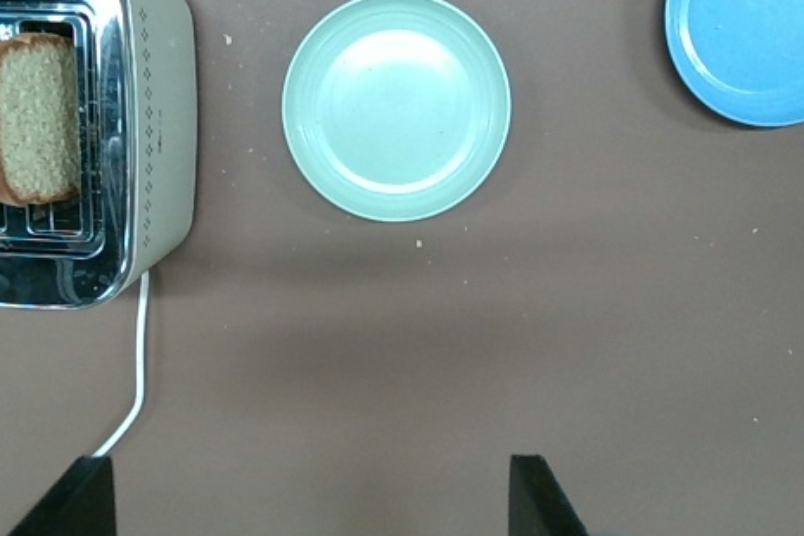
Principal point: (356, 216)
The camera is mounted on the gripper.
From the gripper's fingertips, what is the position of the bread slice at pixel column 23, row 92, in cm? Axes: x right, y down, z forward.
(-19.3, -13.8, 24.2)
